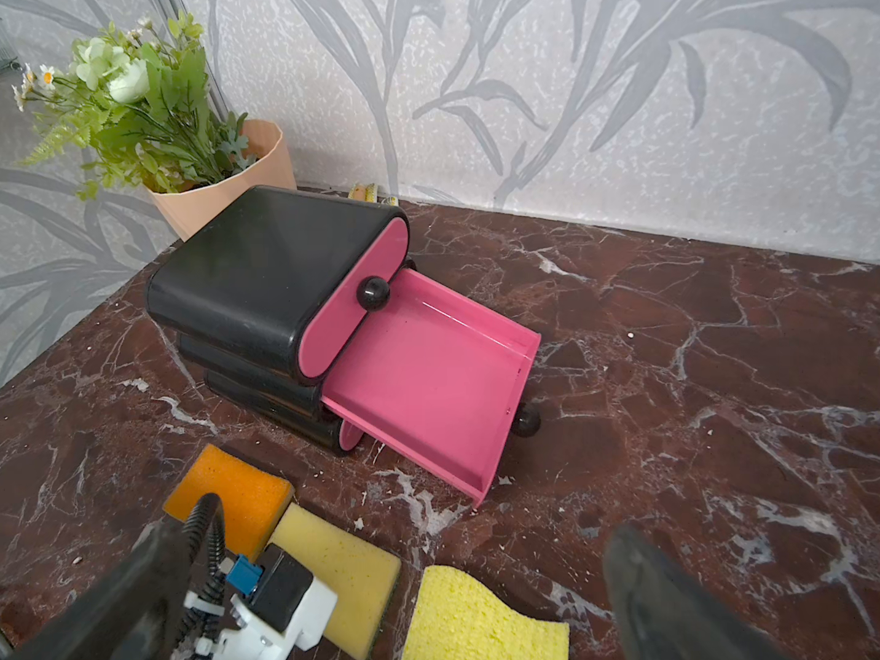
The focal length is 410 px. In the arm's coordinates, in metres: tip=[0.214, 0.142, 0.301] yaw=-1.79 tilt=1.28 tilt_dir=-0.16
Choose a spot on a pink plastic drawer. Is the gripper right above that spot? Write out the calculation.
Pink plastic drawer: at (428, 373)
Where the gripper would land: below the image
Error right in the image: about -0.011 m
Error up in the image: about 0.225 m
Image right, in the arm's axes = (cos(yaw), sin(yaw)) = (cos(-1.79), sin(-1.79)) = (-0.217, -0.976)
Image up, in the arm's axes = (-sin(yaw), cos(yaw)) = (0.976, -0.217)
Move = error right * image right + error up * image up = -0.011 * (-0.217, -0.976) + 0.225 * (0.976, -0.217) = (0.222, -0.038) m
New position = tip + move = (0.214, 0.142) + (0.222, -0.038) = (0.436, 0.104) m
Length of the move = sqrt(0.222^2 + (-0.038)^2) = 0.225 m
Lined up (within 0.02 m)? 0.225 >= 0.02, so no
